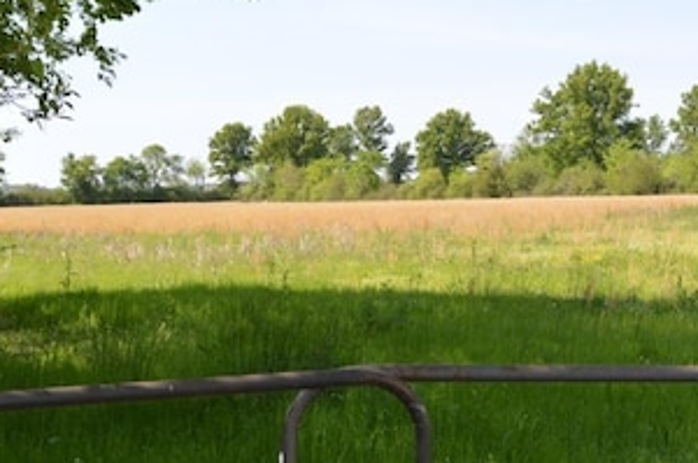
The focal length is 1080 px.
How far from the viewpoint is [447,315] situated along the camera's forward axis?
1311cm

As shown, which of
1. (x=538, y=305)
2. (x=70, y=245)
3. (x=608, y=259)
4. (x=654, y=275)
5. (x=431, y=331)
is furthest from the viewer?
(x=70, y=245)

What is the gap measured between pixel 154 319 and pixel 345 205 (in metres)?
38.5

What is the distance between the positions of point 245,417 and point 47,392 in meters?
5.07

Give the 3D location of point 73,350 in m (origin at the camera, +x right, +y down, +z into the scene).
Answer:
(-2.63, 1.14, 10.48)

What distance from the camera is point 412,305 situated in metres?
13.9

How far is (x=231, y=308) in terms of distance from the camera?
13.3m

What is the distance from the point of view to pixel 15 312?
552 inches

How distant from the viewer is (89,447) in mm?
6832

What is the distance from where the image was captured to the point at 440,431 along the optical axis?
292 inches

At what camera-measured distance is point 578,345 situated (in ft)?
36.1

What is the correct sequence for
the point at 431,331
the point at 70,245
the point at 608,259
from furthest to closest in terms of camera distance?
the point at 70,245, the point at 608,259, the point at 431,331

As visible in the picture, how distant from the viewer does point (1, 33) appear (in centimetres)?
664

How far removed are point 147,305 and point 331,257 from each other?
403 inches

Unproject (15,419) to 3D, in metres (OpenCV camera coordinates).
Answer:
(-2.39, 1.35, 7.89)

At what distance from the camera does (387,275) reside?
64.6ft

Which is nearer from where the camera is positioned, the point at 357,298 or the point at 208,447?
the point at 208,447

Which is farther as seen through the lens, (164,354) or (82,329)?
(82,329)

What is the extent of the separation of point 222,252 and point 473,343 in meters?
14.1

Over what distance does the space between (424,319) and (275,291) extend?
11.6 ft

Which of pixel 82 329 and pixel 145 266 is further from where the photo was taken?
pixel 145 266

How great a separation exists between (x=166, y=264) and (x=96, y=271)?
59.5 inches

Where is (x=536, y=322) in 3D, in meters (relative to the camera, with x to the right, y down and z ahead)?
(2.17, 1.05, 12.43)
